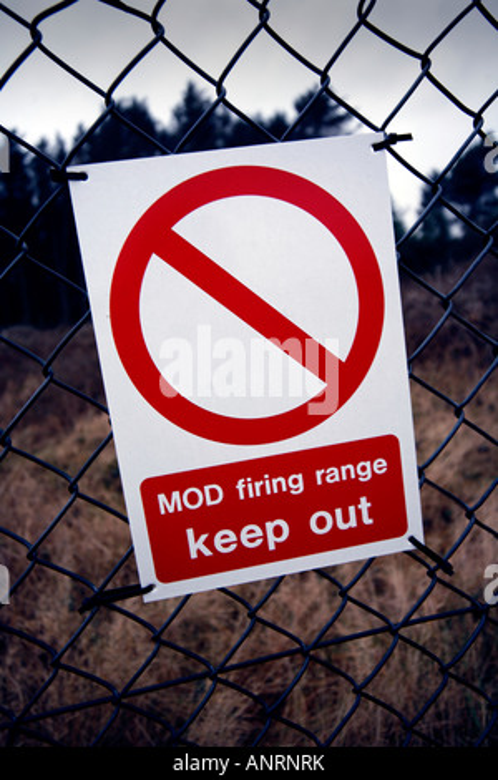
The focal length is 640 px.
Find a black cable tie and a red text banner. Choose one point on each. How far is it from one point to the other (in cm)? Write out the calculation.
Black cable tie: pixel (113, 596), depth: about 42.0 cm
Red text banner: pixel (274, 508), depth: about 44.1 cm
Difference across the image: about 11.9 cm
Depth difference = 44.1 - 42.0 = 2.1 cm
Distance = sqrt(difference across the image^2 + depth difference^2) = sqrt(11.9^2 + 2.1^2) = 12.1 cm
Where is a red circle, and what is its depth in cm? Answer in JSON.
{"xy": [166, 223], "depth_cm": 41.0}
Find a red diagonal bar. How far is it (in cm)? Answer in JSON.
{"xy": [246, 304], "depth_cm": 42.2}
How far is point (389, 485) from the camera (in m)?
0.46
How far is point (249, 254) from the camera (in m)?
0.42
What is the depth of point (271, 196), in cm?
42.2
